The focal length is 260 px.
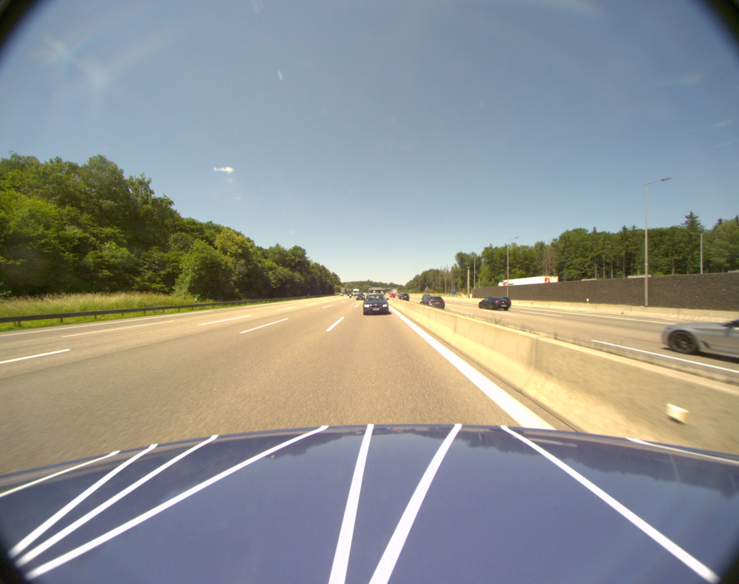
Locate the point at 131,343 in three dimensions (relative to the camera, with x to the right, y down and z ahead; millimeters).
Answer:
(-8783, 1796, 9538)

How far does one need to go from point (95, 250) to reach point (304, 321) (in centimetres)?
3776

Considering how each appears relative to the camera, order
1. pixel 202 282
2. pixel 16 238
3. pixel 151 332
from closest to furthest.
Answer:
1. pixel 151 332
2. pixel 16 238
3. pixel 202 282

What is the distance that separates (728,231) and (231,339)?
428 feet

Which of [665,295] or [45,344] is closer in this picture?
[45,344]

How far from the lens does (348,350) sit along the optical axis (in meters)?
7.61

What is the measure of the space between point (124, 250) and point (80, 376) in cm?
4477

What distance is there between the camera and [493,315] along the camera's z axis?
21.4 m

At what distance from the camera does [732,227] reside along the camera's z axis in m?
76.6

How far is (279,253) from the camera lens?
76460 mm

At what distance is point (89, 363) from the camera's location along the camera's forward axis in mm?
6761

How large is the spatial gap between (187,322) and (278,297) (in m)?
47.4

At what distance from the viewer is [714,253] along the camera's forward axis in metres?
77.9

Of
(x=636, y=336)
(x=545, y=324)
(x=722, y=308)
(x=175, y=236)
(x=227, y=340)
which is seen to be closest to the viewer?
(x=227, y=340)

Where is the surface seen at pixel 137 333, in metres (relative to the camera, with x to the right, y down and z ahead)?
(-11.04, 1.82, 12.27)

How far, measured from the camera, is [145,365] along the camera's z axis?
21.5ft

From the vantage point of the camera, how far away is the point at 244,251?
165 feet

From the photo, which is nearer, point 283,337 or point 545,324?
point 283,337

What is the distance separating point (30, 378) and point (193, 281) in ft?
117

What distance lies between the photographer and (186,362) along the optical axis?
675 cm

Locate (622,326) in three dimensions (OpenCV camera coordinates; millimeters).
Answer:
(14695, 1863, 15144)

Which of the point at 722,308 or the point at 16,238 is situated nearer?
the point at 722,308

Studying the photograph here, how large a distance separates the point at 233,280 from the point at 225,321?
116ft
